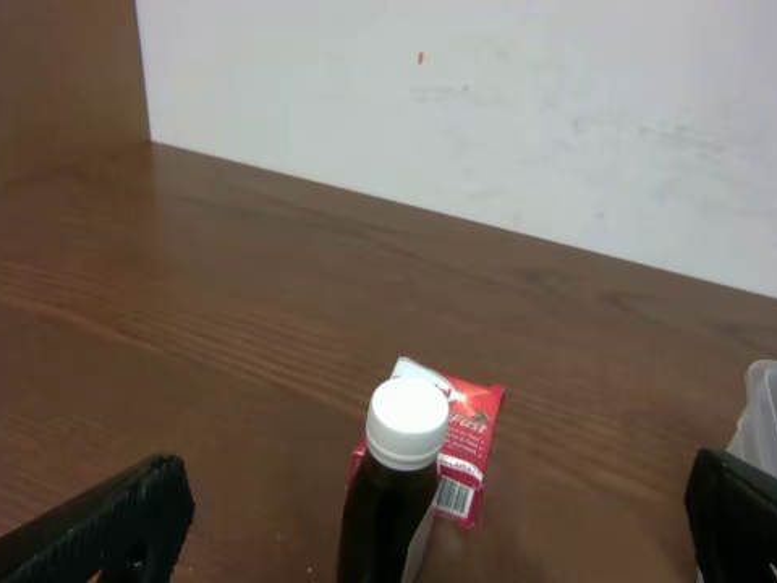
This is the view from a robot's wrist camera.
**Question:** In this image, should the gripper shift left or right to widen the gap between itself and the dark bottle @ (x=387, y=509)?
[A] right
[B] left
**Answer:** A

**Question:** Would the gripper's fingertips need to travel 5in or less in a straight line to reach the white cap @ (x=407, y=423)?
[A] No
[B] Yes
**Answer:** B

